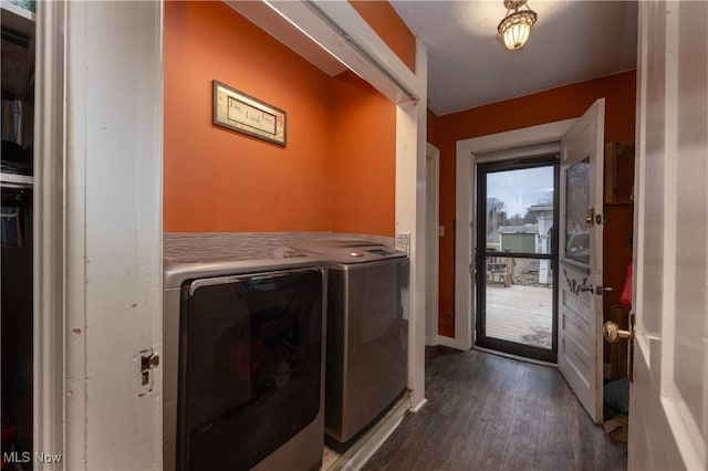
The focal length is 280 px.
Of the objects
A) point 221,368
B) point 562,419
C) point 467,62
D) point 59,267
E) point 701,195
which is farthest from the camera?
point 467,62

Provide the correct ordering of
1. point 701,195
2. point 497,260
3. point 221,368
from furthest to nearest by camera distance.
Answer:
point 497,260
point 221,368
point 701,195

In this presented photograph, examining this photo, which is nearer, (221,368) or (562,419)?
(221,368)

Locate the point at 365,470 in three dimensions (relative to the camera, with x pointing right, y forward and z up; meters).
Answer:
(0.06, 1.48, -1.22)

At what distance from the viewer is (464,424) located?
1836 millimetres

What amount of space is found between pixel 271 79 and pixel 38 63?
1.63 metres

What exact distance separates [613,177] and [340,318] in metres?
2.49

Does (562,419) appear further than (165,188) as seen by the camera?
Yes

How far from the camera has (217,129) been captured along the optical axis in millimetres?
1617

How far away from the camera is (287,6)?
1.09 metres

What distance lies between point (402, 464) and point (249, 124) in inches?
84.2

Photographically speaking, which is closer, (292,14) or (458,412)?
(292,14)

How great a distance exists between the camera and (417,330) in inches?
78.9

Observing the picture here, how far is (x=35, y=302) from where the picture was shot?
500 millimetres

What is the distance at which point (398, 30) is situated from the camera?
1774 mm

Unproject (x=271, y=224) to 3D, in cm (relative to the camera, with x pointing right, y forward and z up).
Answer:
(-57, 196, 7)

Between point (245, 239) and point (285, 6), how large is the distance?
3.96 feet

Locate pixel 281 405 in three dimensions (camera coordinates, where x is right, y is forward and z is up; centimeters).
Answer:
(-29, 114, -68)

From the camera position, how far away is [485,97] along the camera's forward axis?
2.79 metres

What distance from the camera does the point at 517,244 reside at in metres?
2.98

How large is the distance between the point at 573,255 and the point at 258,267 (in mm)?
2423

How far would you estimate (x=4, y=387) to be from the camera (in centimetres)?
65

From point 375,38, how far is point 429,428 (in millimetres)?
2325
